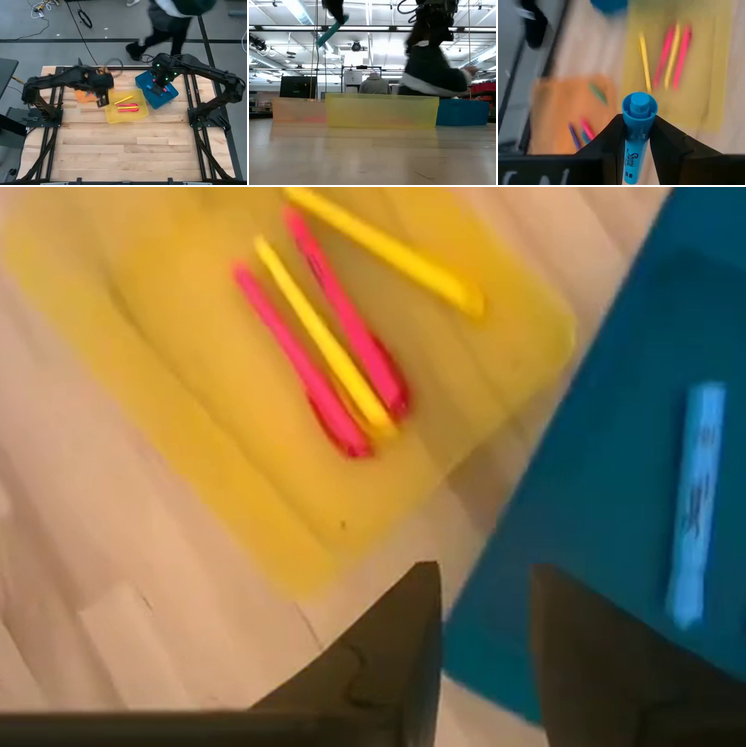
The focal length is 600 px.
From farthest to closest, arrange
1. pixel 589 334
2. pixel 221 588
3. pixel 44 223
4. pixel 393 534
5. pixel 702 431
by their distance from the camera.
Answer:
pixel 44 223
pixel 221 588
pixel 393 534
pixel 589 334
pixel 702 431

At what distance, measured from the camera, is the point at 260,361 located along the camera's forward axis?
0.36m

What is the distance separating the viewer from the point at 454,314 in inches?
13.17

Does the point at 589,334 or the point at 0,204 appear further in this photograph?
the point at 0,204

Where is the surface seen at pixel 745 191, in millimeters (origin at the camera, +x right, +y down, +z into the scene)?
(163, -121, 250)

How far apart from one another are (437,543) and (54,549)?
9.79 inches

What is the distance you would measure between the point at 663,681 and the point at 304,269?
0.33 m

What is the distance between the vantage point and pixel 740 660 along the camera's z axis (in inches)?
11.48

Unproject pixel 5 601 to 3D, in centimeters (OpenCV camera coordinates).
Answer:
(-23.8, 8.8, 41.2)

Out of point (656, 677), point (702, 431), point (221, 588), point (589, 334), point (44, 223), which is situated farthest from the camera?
point (44, 223)

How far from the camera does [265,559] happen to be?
0.36m

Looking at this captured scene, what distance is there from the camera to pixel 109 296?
1.285 feet

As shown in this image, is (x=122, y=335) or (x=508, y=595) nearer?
(x=508, y=595)

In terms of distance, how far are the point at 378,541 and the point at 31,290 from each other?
0.907 ft

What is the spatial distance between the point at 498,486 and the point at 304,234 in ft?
0.59

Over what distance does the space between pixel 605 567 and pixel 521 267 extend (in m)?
0.17

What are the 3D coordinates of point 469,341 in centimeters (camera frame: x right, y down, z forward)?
(5.4, -6.9, 33.2)

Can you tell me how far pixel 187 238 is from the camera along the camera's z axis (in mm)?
378

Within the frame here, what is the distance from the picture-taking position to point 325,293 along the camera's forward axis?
352 mm

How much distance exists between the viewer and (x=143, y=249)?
0.39m

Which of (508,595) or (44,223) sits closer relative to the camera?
(508,595)

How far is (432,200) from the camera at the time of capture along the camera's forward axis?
338 mm

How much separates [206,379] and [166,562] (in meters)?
0.12
